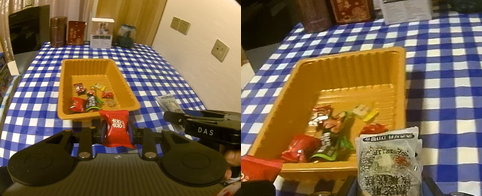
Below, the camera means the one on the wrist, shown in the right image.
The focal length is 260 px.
Taking depth into account, what's the distance between the red packet at (x=256, y=170) and point (x=436, y=105)? Answer: 31.0 centimetres
Taking depth into account, what's the distance between point (x=449, y=33) and point (x=281, y=27)? Answer: 69.4 centimetres
Taking depth into account, what's the distance between point (x=336, y=30) and point (x=436, y=104)? Answer: 45.5 centimetres
Taking depth into account, what's the distance between point (x=455, y=140) and point (x=438, y=145)? Answer: 2.5 centimetres
Depth order question: does point (x=436, y=104) come after the red packet at (x=256, y=170) going away from the camera? Answer: yes
point (x=455, y=140) vs point (x=336, y=30), which is further away Answer: point (x=336, y=30)
Let me know the depth of point (x=281, y=27). Answer: 102.0 centimetres
